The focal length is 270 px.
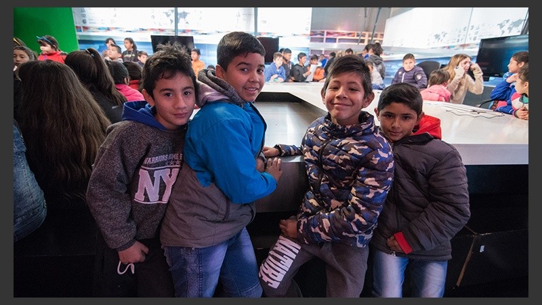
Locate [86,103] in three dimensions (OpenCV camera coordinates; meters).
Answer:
(-0.83, -0.22, 1.20)

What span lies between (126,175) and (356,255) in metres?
0.84

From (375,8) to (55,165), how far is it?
9405 millimetres

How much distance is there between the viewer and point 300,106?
3.08m

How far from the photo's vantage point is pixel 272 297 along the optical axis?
1.03 metres

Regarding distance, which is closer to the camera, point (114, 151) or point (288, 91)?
point (114, 151)

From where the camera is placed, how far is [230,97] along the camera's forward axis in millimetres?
836

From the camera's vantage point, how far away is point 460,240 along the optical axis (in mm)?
1273

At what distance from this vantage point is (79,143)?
45.4 inches

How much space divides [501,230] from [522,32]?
16.0ft

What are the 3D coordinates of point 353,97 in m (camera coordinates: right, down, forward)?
(0.29, -0.19, 0.94)

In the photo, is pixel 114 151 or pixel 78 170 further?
pixel 78 170

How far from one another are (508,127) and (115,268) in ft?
6.79

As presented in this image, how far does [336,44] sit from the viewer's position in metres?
7.84

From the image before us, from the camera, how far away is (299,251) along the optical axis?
1.04 m

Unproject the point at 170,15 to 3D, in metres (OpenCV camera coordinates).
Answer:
(-2.58, -3.51, 6.86)

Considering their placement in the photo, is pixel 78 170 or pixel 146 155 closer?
pixel 146 155

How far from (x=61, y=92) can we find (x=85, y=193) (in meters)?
0.46

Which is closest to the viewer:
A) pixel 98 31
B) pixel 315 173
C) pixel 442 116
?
pixel 315 173

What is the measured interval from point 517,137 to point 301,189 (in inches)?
44.7

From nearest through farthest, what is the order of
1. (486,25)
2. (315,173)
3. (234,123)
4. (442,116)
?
(234,123), (315,173), (442,116), (486,25)

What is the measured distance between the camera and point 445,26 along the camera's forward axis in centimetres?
623

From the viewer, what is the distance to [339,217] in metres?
0.92
